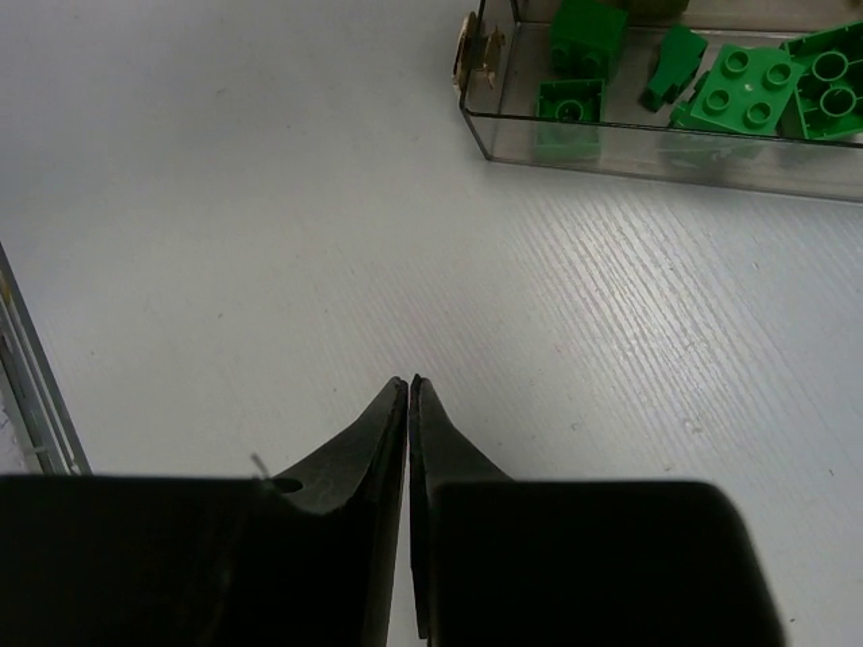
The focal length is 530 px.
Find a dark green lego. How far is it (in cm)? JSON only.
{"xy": [588, 30], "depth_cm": 24.5}
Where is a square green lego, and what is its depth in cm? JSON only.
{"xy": [571, 101], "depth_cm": 25.5}
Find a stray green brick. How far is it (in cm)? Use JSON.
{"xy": [742, 97], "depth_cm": 20.8}
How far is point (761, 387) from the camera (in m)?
0.246
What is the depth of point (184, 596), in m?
0.030
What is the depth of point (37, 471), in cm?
35.9
